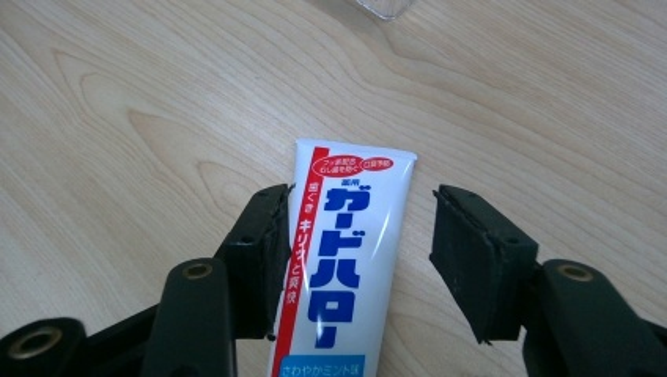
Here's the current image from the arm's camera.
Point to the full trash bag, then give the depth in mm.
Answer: I can't see the full trash bag here.
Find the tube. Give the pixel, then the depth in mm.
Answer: [342, 259], 143 mm
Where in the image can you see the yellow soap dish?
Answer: I can't find the yellow soap dish in this picture.
